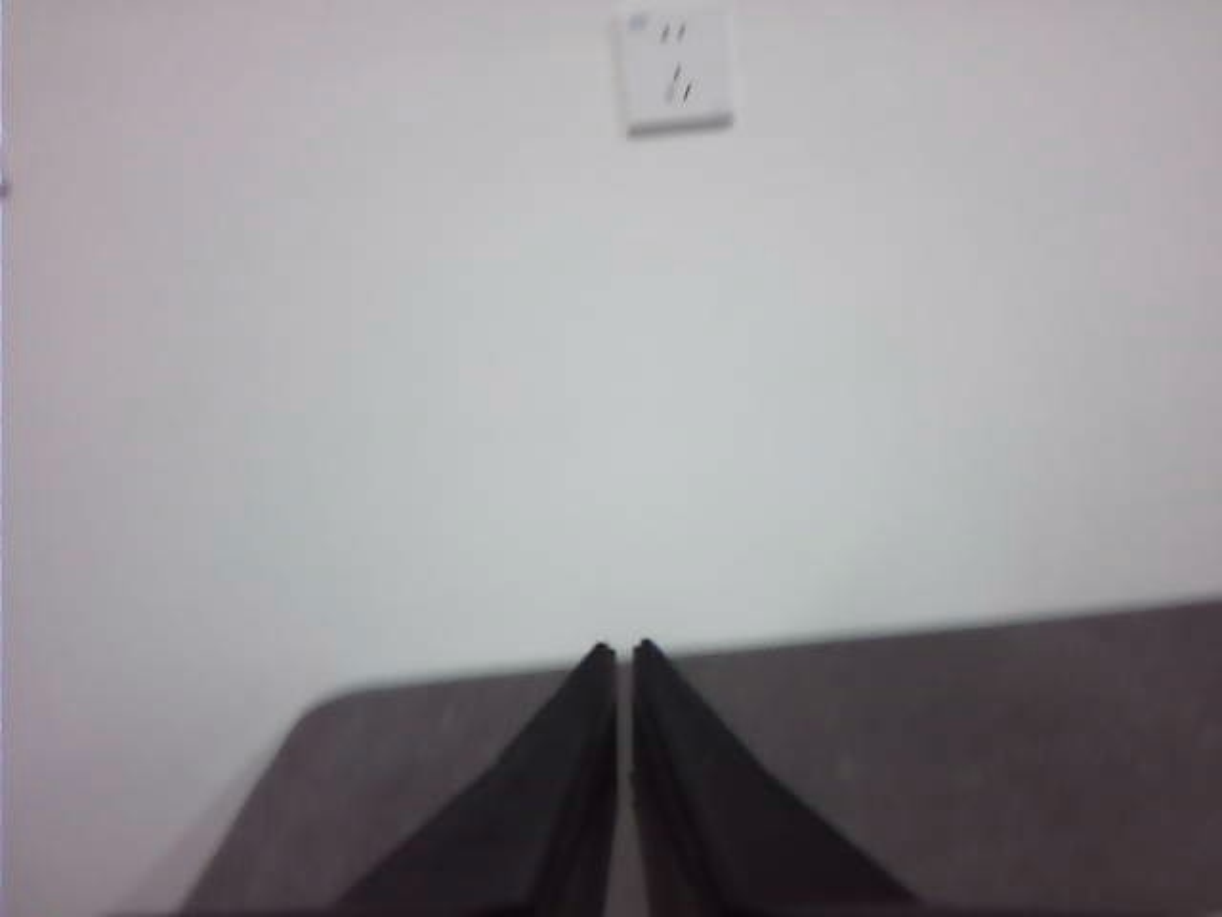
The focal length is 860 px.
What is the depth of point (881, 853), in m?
0.53
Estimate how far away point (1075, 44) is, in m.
0.69
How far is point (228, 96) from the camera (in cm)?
66.6
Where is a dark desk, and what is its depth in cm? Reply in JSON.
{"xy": [995, 736], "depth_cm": 63.6}
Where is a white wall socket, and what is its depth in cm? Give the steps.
Pixel: (676, 69)
Edge pixels: (615, 75), (729, 64)
Size in pixels = √((729 − 615)² + (75 − 64)²) = 115 px
Physical size ≈ 9.0 cm
Depth = focal length × physical size ÷ size in pixels = 860 × 9.0 ÷ 115 = 67.3 cm
